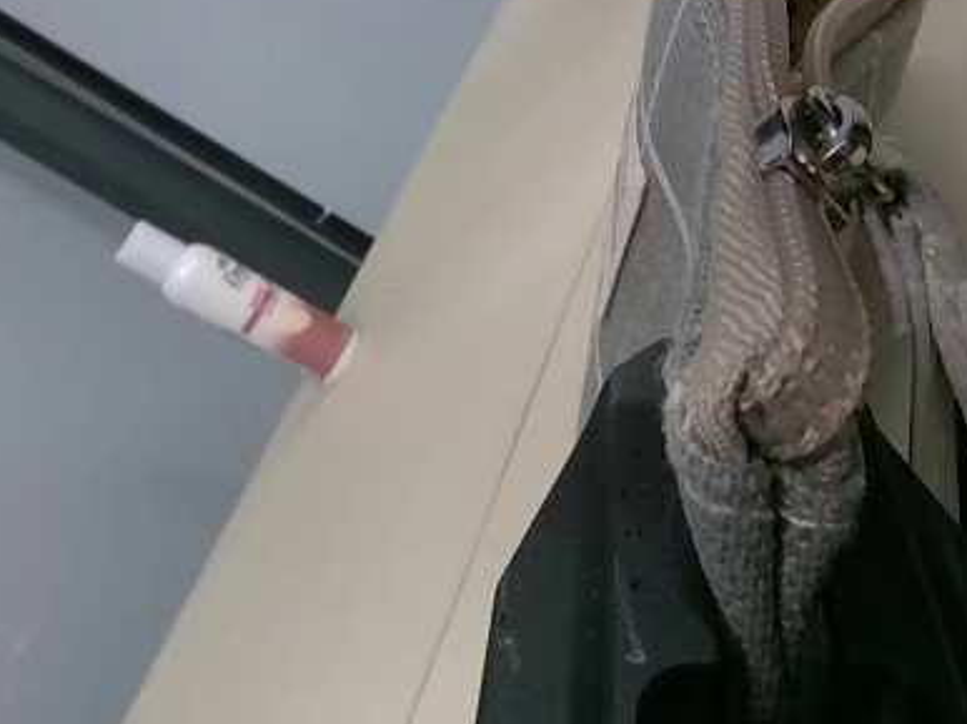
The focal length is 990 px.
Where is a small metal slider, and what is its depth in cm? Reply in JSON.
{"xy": [812, 139], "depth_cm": 8.3}
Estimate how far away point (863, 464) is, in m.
0.066
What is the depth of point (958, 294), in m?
0.102
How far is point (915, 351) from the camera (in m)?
0.099
